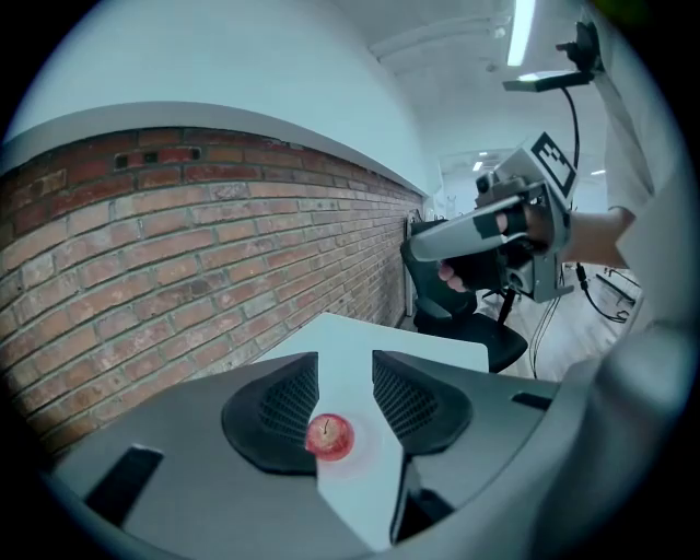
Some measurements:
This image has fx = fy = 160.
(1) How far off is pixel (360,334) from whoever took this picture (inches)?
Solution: 20.2 inches
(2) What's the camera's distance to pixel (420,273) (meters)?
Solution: 1.004 meters
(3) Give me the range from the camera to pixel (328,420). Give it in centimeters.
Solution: 20.0 centimeters
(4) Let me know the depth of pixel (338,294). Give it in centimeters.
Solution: 77.5 centimeters
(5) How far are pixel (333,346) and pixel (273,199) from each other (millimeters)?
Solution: 505 millimeters
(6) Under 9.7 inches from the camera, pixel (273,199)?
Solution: no
